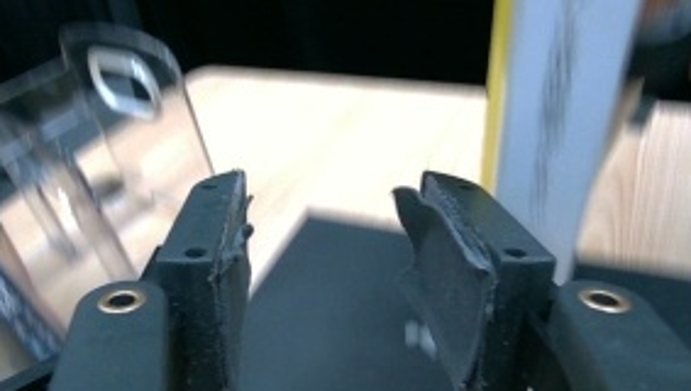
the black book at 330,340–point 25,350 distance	151 mm
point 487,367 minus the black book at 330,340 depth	-172 mm
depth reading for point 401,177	428 mm
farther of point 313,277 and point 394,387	point 313,277
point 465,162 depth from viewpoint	434 mm
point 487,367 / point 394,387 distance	159 mm
